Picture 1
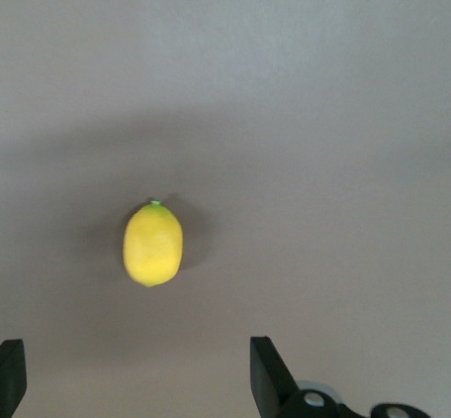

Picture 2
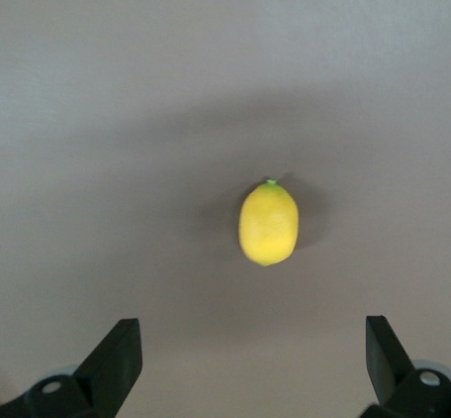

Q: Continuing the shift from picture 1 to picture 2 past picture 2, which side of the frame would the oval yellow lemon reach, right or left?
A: right
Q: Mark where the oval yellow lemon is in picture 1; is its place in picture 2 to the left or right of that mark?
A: right
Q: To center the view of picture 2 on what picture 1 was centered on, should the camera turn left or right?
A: right
